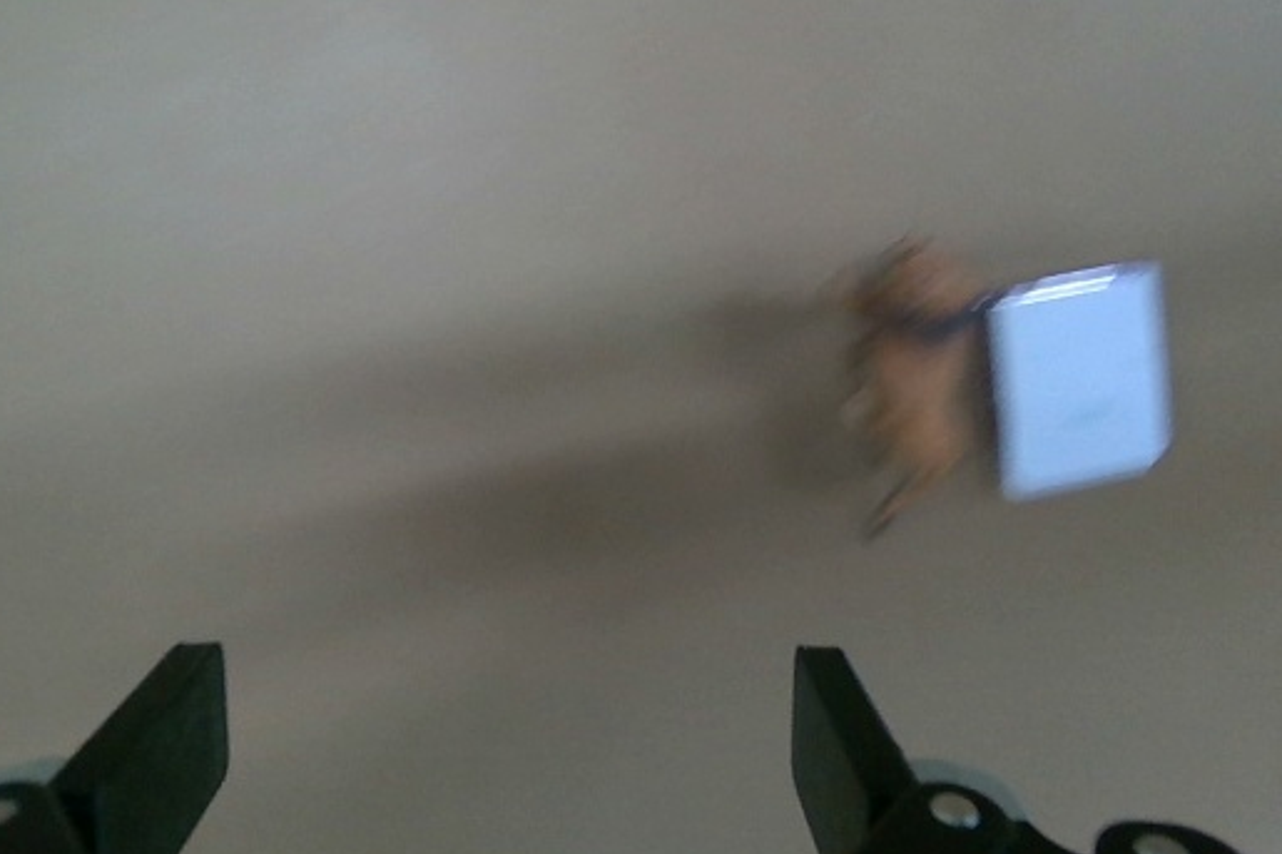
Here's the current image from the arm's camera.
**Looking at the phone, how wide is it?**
The width of the phone is 7.8 cm.

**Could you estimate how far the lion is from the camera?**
Measured from the camera, the lion is 37.7 cm away.

